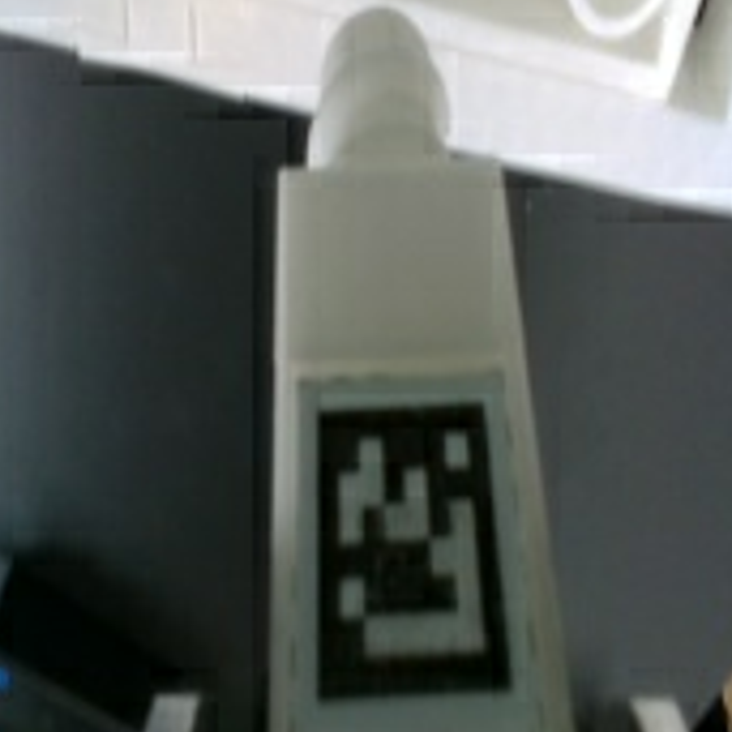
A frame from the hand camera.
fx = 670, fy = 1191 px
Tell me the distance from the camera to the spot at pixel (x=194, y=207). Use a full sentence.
The camera is separated from the spot at pixel (x=194, y=207) by 28 cm.
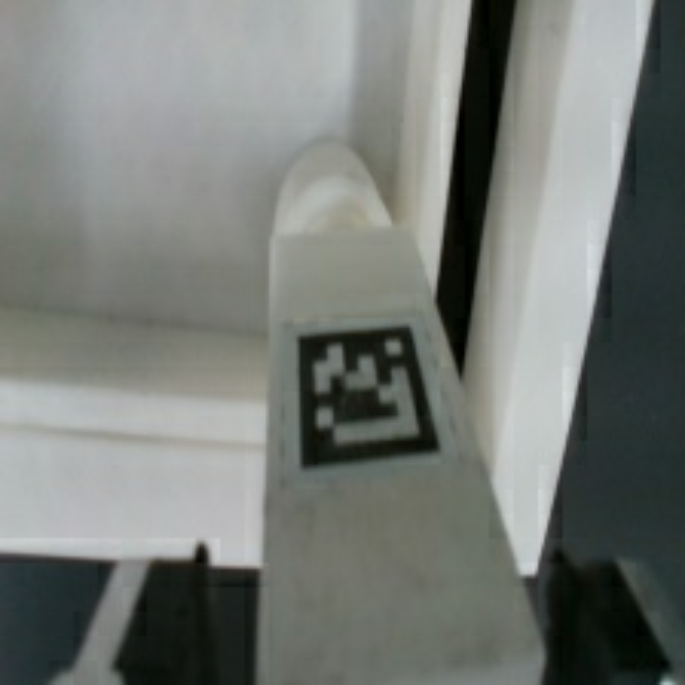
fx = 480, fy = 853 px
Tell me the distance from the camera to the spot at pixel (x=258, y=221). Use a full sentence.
The camera is separated from the spot at pixel (x=258, y=221) by 14 cm.
